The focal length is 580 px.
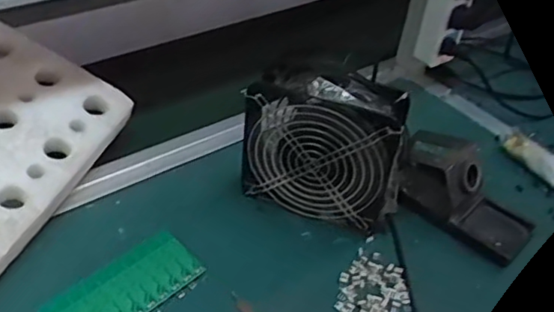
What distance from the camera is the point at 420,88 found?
856mm

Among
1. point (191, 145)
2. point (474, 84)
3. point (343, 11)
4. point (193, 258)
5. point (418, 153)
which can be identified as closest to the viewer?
point (193, 258)

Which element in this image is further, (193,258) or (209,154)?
(209,154)

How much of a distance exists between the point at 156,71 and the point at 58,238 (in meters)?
0.491

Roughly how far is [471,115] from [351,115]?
1.118ft

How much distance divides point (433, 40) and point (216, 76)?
40.4 cm

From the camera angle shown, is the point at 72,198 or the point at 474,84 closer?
the point at 72,198

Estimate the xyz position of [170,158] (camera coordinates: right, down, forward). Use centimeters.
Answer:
(-12.4, 0.3, 67.7)

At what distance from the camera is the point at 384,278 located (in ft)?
1.867

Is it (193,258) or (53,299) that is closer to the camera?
(53,299)

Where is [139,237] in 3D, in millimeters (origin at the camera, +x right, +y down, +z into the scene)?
(-136, 81, 576)

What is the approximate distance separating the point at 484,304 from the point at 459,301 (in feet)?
0.074

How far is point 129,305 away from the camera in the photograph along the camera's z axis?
0.512 meters

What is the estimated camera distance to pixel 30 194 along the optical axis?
1.833 ft

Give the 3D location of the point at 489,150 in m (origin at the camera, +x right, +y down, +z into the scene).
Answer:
(0.272, -0.007, 0.743)

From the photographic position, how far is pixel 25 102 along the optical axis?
2.018 ft

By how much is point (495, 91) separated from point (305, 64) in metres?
0.365

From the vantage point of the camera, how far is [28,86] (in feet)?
2.046

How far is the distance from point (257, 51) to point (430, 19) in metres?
0.341

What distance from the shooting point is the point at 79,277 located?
1.793 feet

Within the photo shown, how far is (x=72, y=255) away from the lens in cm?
56.3

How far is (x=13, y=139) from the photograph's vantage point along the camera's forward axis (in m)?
0.581

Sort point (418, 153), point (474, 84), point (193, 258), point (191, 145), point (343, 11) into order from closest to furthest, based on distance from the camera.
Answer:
point (193, 258), point (418, 153), point (191, 145), point (474, 84), point (343, 11)
